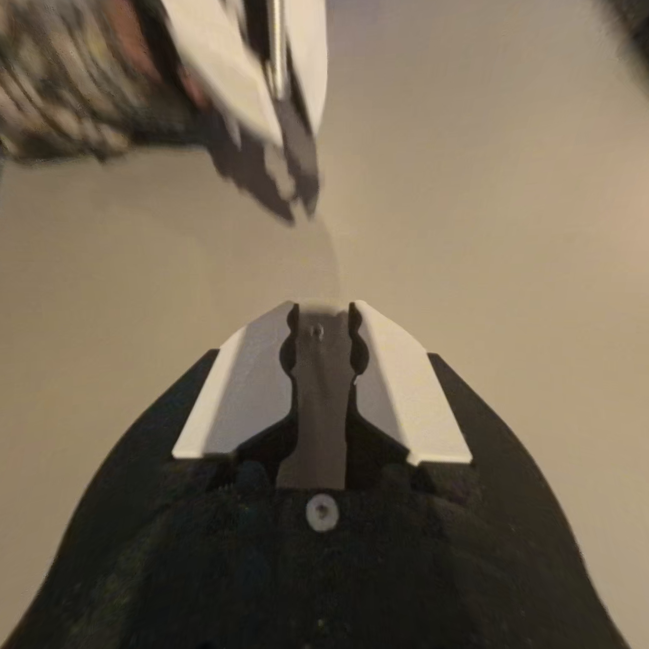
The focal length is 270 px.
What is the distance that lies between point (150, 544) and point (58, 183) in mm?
322

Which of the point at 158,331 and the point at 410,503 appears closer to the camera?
the point at 410,503

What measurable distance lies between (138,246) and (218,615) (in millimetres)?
248

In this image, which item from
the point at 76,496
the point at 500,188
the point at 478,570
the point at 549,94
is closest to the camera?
the point at 478,570

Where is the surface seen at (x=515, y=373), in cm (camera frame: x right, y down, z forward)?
(12.7, 3.3, 18.2)

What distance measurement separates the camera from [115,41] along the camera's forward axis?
0.559ft

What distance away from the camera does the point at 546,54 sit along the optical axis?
0.822 ft

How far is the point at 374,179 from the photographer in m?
0.225

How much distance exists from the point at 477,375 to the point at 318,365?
107 mm

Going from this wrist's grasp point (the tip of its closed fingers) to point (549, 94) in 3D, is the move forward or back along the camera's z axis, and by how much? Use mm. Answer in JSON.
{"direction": "forward", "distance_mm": 96}

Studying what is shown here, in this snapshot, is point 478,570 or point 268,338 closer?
point 478,570

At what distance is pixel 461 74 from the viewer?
249 millimetres

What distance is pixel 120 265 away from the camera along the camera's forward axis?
0.215 meters

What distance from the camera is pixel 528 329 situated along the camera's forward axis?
189 mm

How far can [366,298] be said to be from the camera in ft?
0.657

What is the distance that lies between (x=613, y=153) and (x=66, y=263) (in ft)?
1.476

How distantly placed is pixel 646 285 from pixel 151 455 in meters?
0.303

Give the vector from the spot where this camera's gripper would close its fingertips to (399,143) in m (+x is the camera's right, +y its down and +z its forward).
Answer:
(0.064, -0.146, 0.090)

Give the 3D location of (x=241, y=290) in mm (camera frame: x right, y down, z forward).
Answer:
(-63, -25, 206)

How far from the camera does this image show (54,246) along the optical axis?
22.2 centimetres

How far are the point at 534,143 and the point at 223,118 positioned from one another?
270 mm

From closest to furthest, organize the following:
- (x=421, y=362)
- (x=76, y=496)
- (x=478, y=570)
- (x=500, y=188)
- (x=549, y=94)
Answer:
(x=478, y=570) < (x=421, y=362) < (x=76, y=496) < (x=500, y=188) < (x=549, y=94)

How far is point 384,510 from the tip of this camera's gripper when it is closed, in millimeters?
104

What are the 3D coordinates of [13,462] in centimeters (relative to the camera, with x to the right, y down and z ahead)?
(-20.5, 9.1, 17.9)

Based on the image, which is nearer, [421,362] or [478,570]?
[478,570]

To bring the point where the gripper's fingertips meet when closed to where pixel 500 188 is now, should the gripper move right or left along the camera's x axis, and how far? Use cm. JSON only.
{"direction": "right", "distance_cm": 14.2}

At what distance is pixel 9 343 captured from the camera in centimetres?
20.2
